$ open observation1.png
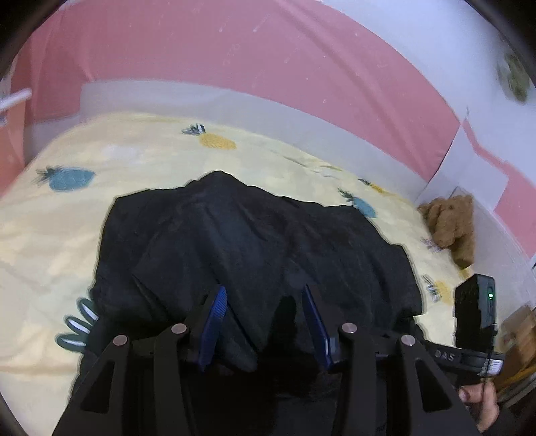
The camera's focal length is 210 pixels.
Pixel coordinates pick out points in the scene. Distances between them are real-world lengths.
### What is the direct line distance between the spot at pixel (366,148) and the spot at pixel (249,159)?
0.52m

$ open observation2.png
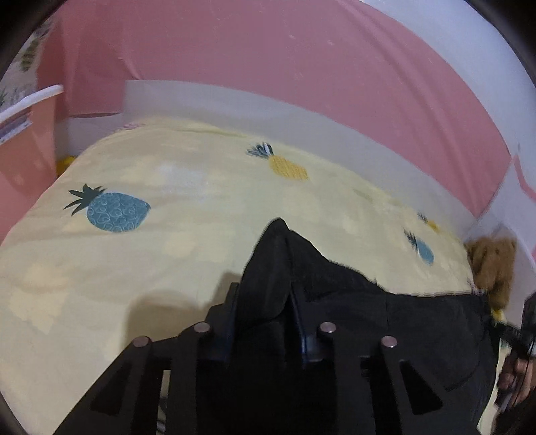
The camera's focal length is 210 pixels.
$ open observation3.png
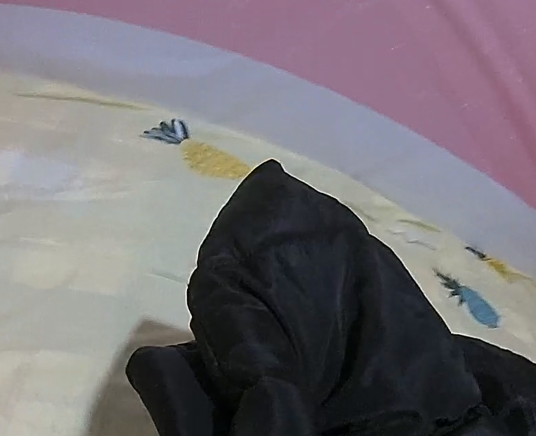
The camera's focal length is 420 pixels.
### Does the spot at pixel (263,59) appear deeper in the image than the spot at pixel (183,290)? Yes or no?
yes

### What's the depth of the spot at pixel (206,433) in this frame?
0.09m

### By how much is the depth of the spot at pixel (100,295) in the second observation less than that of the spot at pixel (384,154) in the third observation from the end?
0.58m

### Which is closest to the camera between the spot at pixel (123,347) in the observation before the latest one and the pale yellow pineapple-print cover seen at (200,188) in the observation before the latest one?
the spot at pixel (123,347) in the observation before the latest one

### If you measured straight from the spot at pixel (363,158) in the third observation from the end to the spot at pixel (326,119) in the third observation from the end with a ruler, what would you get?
0.25m

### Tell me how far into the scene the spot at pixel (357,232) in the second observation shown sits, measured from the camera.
0.45m

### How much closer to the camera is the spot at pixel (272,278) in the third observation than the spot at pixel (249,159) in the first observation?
0.41m

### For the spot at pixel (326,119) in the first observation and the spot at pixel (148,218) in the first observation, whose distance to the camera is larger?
the spot at pixel (326,119) in the first observation

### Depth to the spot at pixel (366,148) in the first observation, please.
0.73m

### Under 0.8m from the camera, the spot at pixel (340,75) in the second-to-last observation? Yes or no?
yes

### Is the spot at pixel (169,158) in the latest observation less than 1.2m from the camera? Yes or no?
yes

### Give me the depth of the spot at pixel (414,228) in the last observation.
0.82m

